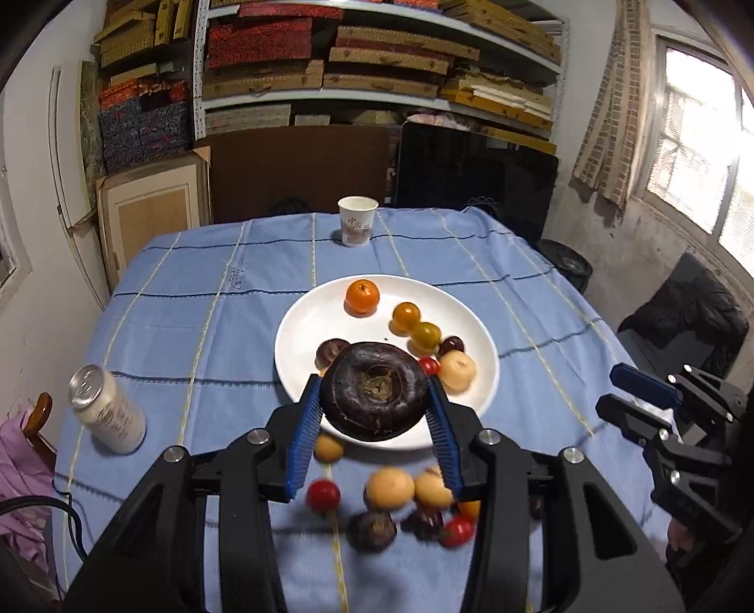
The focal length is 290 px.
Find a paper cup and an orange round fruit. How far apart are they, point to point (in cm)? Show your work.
Paper cup: at (357, 209), depth ≈ 48.6 cm
Orange round fruit: at (362, 294), depth ≈ 37.4 cm
Difference in the image plane ≈ 15.7 cm
Depth difference = 48.6 - 37.4 = 11.2 cm
Distance = sqrt(difference in the image plane^2 + depth difference^2) = sqrt(15.7^2 + 11.2^2) = 19.3 cm
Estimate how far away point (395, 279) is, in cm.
41.7
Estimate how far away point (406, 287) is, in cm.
41.4
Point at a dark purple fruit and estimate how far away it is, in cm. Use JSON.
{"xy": [370, 531], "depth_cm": 18.3}
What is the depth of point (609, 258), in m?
1.177
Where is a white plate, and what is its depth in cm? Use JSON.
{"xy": [318, 318], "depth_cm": 36.4}
